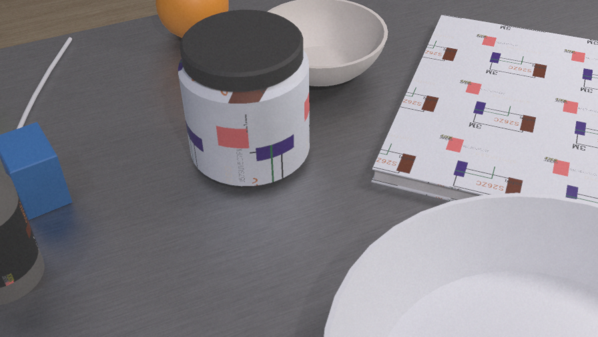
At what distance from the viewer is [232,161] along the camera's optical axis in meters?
0.480

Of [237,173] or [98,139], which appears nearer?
[237,173]

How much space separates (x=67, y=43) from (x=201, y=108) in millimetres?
248

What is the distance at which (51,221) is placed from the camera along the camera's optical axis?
0.480m

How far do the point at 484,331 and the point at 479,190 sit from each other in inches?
4.31

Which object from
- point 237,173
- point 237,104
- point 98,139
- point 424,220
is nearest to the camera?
point 424,220

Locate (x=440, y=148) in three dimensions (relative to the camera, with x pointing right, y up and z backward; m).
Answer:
(0.103, 0.014, -0.510)

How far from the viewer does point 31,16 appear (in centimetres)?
204.4

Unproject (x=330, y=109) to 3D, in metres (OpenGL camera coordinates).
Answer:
(0.025, 0.048, -0.569)

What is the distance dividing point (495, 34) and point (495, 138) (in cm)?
14.8

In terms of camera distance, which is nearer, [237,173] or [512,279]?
[512,279]

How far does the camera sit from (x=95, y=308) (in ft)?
1.394

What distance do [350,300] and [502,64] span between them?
0.984ft

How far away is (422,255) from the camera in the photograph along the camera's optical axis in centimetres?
41.9

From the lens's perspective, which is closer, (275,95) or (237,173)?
(275,95)

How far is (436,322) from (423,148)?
146 millimetres

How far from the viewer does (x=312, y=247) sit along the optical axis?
0.459m

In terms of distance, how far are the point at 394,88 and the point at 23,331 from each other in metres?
0.341

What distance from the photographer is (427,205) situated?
19.11 inches

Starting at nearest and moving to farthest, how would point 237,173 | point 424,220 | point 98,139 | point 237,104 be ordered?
point 424,220 < point 237,104 < point 237,173 < point 98,139

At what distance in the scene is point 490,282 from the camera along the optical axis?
0.430m

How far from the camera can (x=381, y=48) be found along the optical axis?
56.7cm

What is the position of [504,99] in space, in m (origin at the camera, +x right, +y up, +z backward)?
(0.162, 0.054, -0.553)
